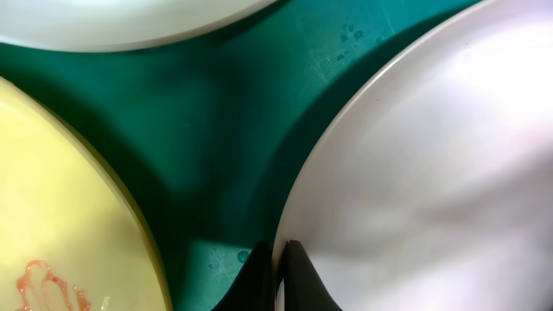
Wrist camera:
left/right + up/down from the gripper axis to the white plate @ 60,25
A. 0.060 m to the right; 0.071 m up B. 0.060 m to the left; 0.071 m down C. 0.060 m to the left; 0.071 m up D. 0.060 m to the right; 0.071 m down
C
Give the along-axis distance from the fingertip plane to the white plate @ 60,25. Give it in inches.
0.6 in.
